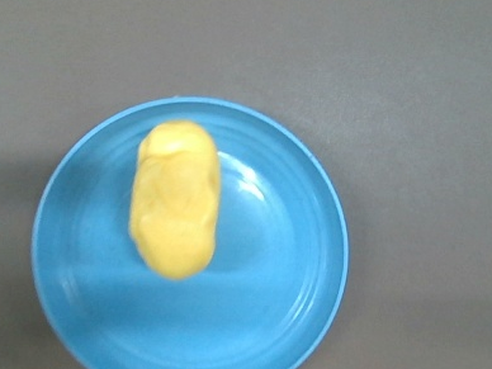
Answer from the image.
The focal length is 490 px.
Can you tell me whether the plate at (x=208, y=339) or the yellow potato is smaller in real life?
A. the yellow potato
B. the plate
A
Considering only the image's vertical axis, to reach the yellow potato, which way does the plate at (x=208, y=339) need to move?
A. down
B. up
B
